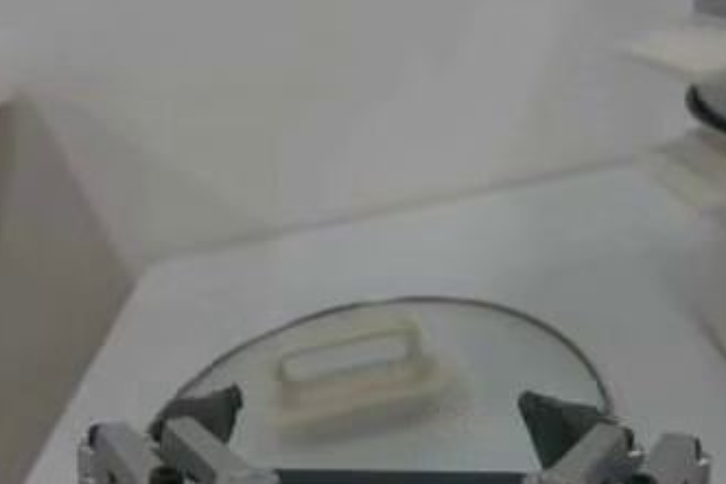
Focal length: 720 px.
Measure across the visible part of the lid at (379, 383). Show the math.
True span ≈ 26.7 cm
Edge pixels: (193, 380), (602, 387)
Span in the image = √((602 − 193)² + (387 − 380)²) = 409 px
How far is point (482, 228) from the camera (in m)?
0.63
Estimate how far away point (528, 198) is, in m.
0.66
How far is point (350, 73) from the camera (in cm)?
66.5
